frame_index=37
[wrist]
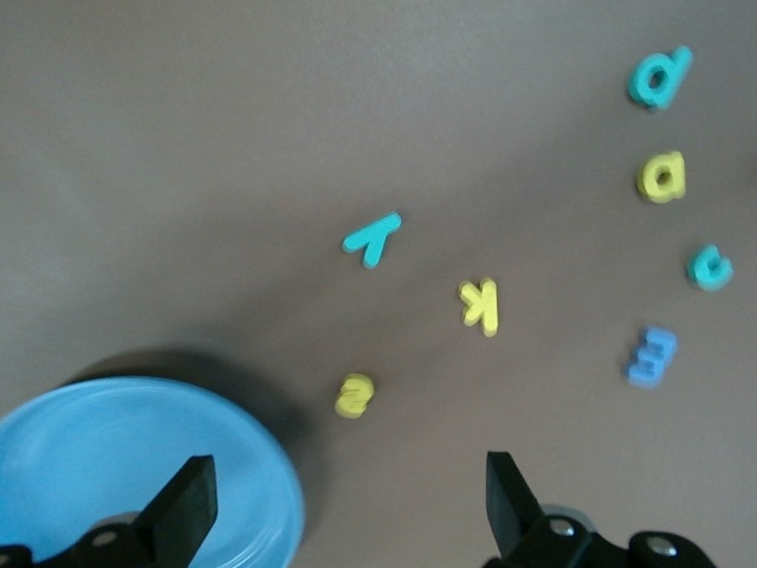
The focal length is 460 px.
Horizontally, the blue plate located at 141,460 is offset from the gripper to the left.
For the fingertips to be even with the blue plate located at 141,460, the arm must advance 12.6 cm.
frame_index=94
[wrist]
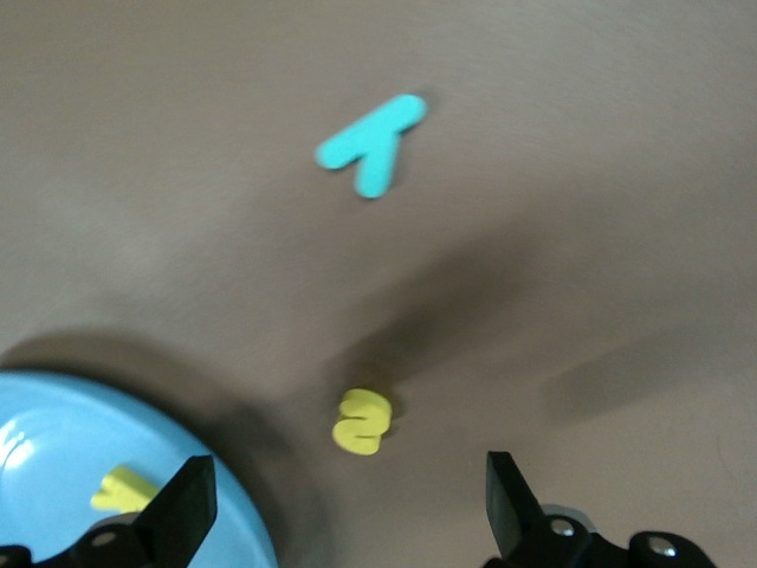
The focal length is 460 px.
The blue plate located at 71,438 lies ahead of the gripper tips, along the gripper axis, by 3.8 cm.
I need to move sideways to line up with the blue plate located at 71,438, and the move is 12.9 cm left.
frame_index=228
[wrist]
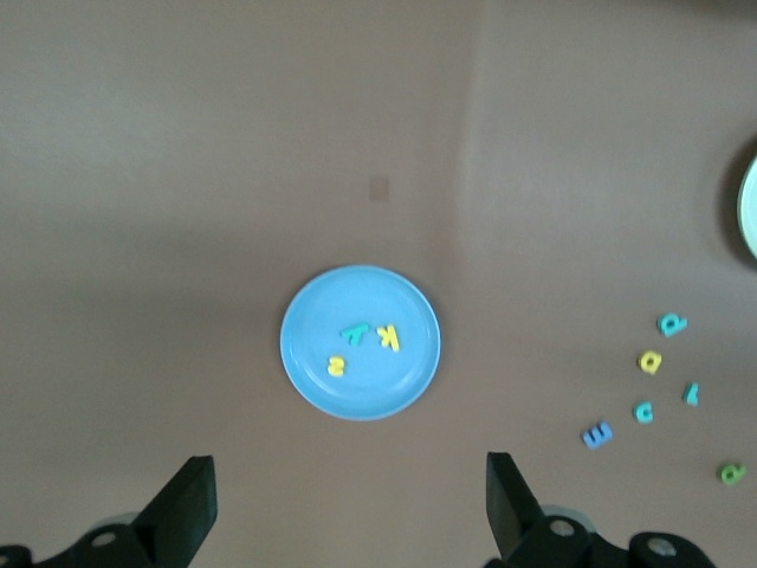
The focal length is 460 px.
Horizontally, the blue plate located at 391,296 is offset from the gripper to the right.
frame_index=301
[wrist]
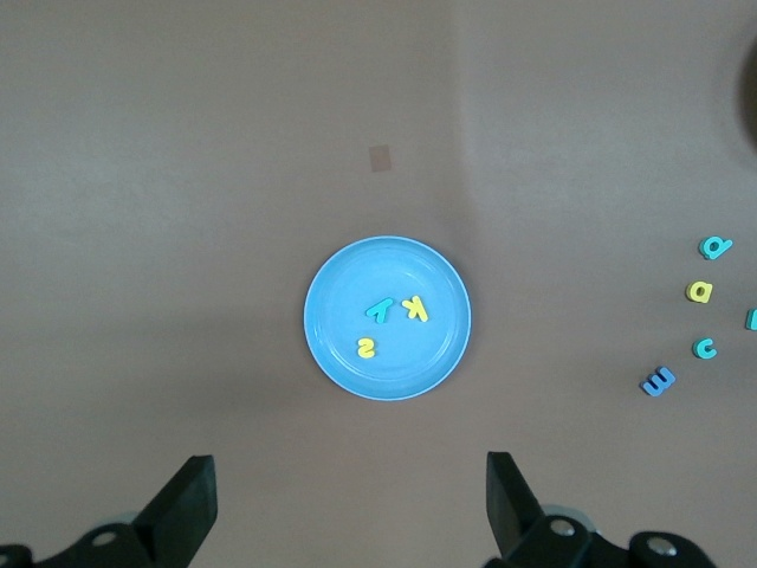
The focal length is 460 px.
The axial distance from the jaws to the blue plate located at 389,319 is 39.8 cm.
